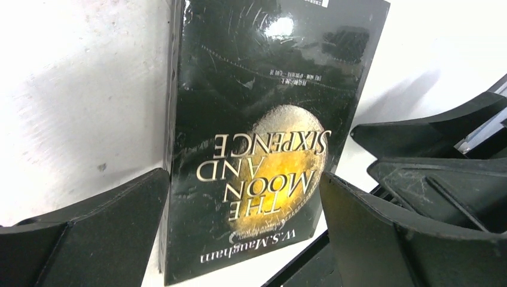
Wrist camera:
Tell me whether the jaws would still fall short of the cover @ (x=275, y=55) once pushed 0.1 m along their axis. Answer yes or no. no
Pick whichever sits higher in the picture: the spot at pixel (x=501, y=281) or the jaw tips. the jaw tips
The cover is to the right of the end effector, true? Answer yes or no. yes
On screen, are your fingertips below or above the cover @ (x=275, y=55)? below
